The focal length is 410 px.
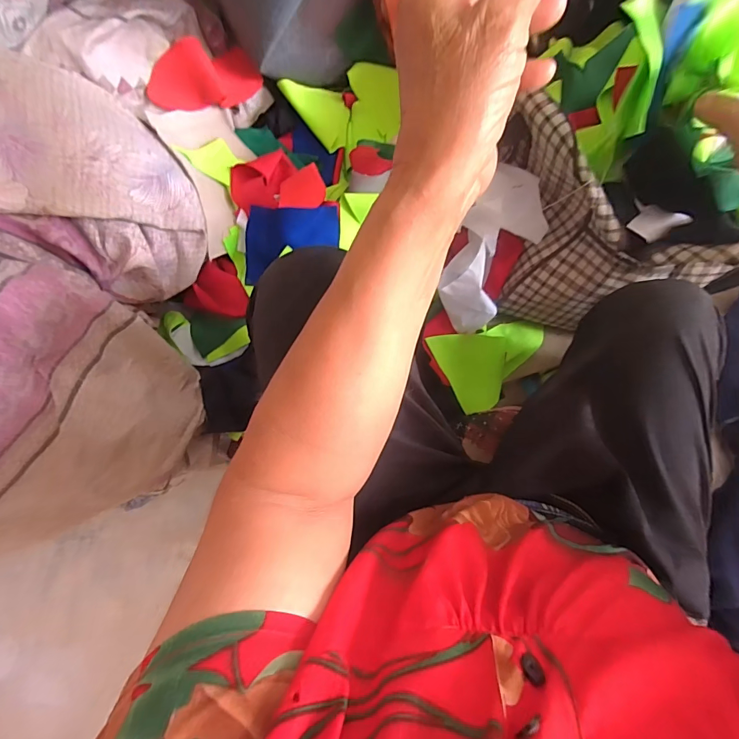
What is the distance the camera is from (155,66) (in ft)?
1.74

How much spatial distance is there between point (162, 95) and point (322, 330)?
0.54 m

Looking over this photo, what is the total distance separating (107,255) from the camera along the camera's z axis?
0.46 m

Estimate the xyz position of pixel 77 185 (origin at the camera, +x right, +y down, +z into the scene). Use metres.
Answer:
(-0.300, -0.190, 0.422)

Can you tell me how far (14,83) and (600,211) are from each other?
2.077ft

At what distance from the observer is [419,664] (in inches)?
7.37

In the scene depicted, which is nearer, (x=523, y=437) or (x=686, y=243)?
(x=523, y=437)

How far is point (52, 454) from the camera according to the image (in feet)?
1.36

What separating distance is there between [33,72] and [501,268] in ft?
1.95

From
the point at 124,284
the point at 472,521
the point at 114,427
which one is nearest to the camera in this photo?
the point at 472,521

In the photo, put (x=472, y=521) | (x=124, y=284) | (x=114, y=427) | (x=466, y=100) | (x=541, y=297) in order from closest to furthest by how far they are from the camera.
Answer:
(x=466, y=100)
(x=472, y=521)
(x=114, y=427)
(x=124, y=284)
(x=541, y=297)

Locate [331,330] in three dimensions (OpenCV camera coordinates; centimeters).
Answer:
(-2.0, -2.1, 21.6)

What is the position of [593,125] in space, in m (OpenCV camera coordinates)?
(0.287, -0.313, 0.524)

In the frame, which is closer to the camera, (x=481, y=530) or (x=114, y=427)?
(x=481, y=530)

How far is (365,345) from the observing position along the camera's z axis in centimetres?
21.6

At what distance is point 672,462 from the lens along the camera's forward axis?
367mm

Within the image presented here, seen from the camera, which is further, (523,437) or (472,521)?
(523,437)

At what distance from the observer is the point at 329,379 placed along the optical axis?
0.716 ft

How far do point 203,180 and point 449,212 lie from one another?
475 millimetres

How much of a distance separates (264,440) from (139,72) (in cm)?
56.4

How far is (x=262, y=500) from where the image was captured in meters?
0.23

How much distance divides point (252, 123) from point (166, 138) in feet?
0.48

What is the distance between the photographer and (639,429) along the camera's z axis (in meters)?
0.37
